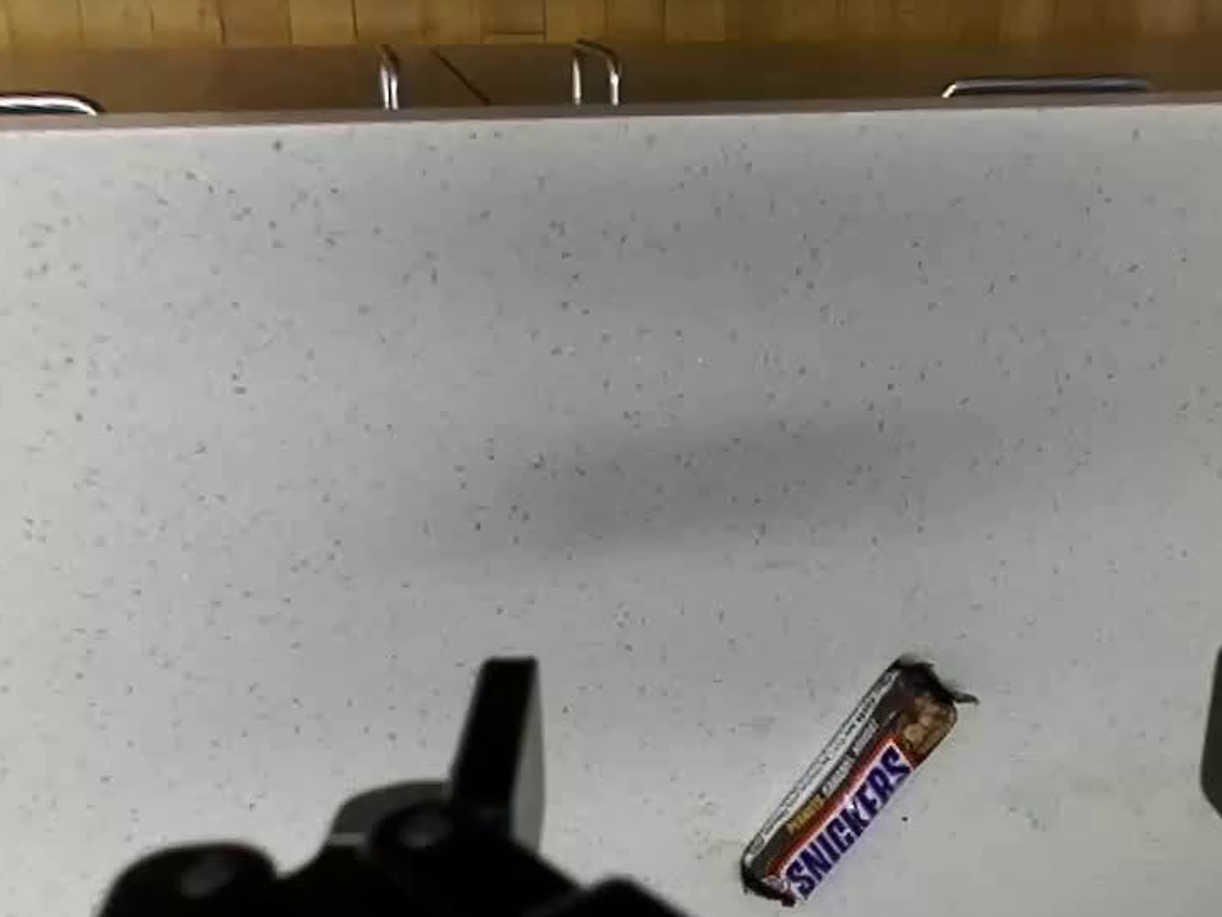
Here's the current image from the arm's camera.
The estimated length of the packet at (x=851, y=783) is 0.12 m.
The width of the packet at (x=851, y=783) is 0.03 m.
